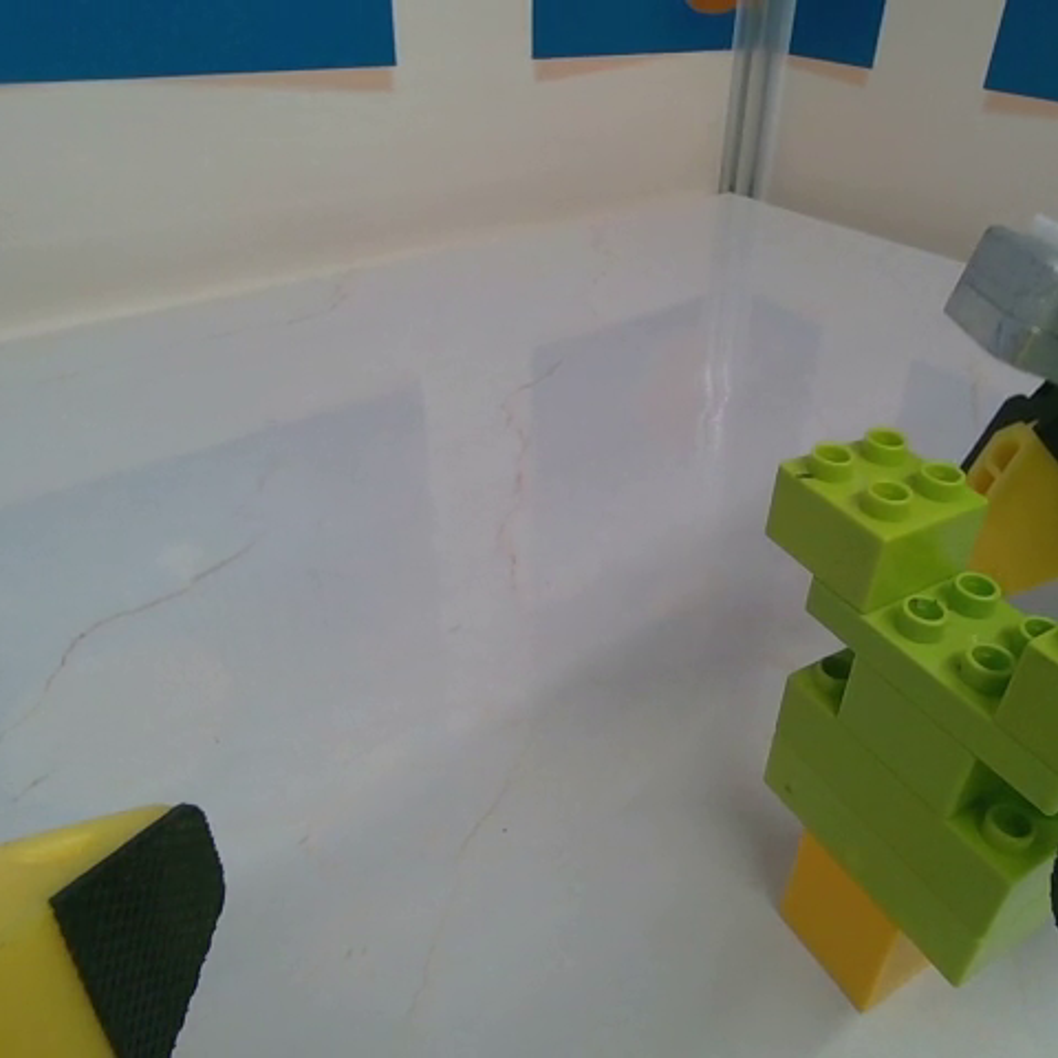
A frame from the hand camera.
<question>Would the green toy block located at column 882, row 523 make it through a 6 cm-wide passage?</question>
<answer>yes</answer>
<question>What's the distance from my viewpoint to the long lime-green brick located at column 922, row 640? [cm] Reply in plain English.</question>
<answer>The depth is 16.6 cm.</answer>
